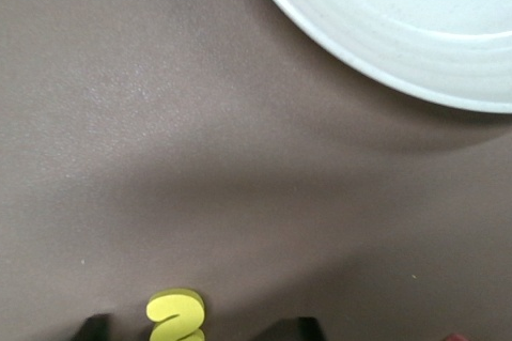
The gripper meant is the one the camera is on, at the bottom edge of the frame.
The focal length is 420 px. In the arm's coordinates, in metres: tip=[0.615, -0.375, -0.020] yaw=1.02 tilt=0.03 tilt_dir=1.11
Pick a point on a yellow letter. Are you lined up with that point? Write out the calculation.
Yellow letter: pixel (177, 310)
Going straight down, the gripper lands at: (201, 333)
Gap right in the picture: about -0.007 m
Gap up in the picture: about 0.018 m
Picture right, in the arm's axes = (cos(yaw), sin(yaw)) = (cos(1.02), sin(1.02)) = (0.523, 0.852)
Picture up, in the arm's axes = (-sin(yaw), cos(yaw)) = (-0.852, 0.523)
Move = gap right * picture right + gap up * picture up = -0.007 * (0.523, 0.852) + 0.018 * (-0.852, 0.523) = (-0.019, 0.003) m
New position = tip + move = (0.615, -0.375) + (-0.019, 0.003) = (0.596, -0.372) m
Distance to move = sqrt((-0.019)^2 + 0.003^2) = 0.019 m
Lined up (within 0.02 m)? 0.019 < 0.02, so yes
